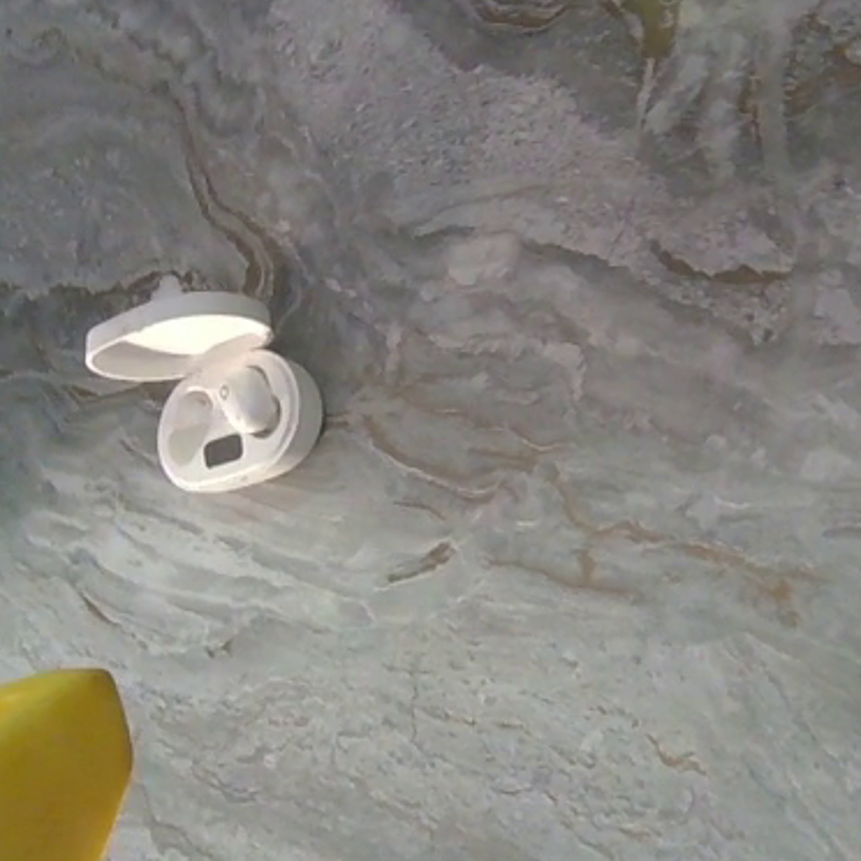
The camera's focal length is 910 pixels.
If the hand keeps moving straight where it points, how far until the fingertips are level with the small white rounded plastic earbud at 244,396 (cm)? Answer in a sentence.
Depth-wise, along the approach, the small white rounded plastic earbud at 244,396 lies in front of the fingers by 17.5 cm.
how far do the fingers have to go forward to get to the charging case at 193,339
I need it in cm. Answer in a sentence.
To be level with the charging case at 193,339, the gripper must still advance 19.3 cm.
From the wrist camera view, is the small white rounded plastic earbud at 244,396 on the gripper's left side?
yes
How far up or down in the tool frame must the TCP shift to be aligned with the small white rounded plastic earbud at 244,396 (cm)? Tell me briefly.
You'd move 5.4 cm down.
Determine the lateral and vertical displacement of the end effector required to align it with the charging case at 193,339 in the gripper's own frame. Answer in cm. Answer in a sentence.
The gripper should go 11.8 cm to the left and 4.3 cm down.
